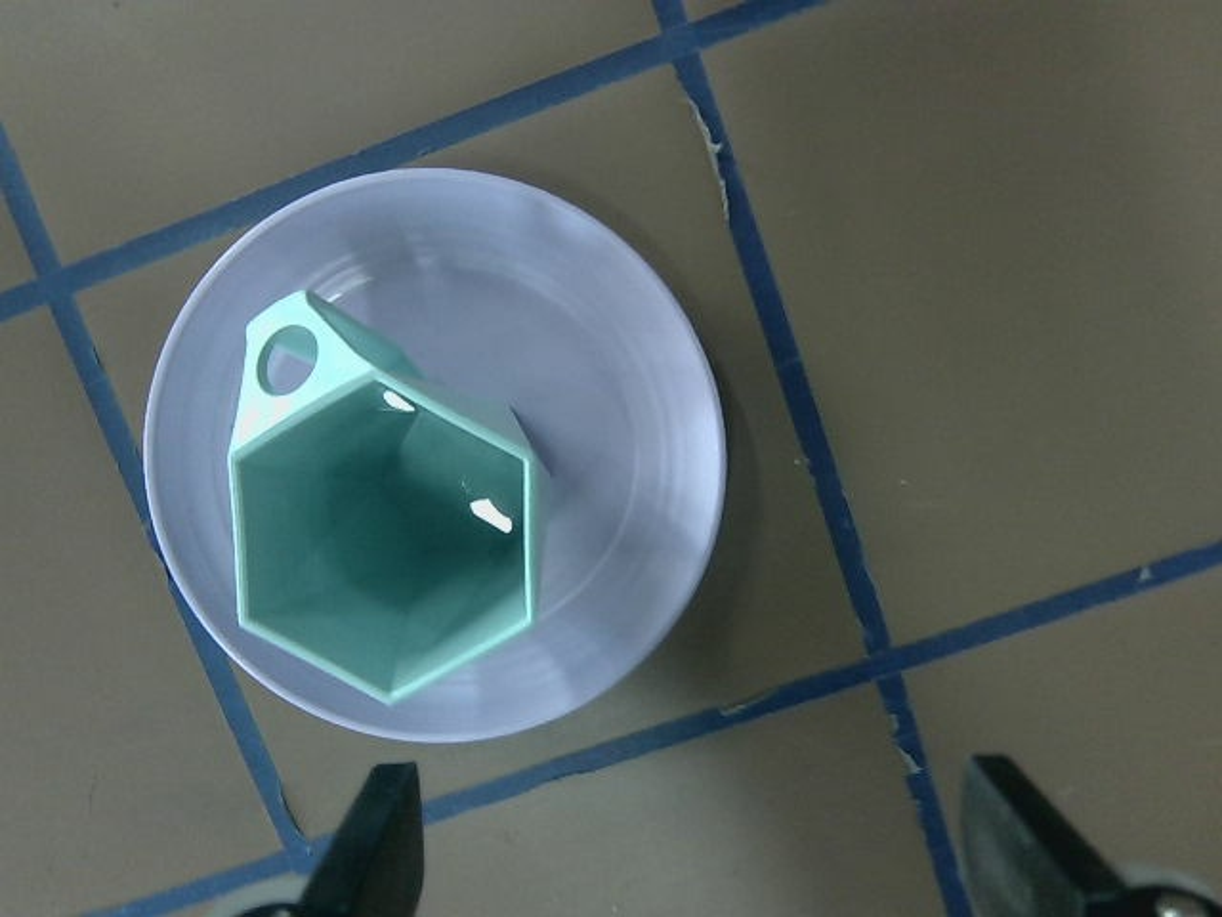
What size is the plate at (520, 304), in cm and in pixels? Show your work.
Actual span ≈ 19.7 cm
Edge pixels: (305, 197), (563, 713)
Span in the image = sqrt((563 - 305)^2 + (713 - 197)^2) = 577 px
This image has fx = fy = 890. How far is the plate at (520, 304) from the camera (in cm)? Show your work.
Distance = focal length * actual span / span in the image = 890 * 19.7 / 577 = 30.4 cm
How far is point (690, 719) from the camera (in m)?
0.342
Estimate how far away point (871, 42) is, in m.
0.306
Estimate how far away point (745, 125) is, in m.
0.311
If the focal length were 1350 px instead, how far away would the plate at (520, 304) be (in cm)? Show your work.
Distance = focal length * actual span / span in the image = 1350 * 19.7 / 577 = 46.1 cm
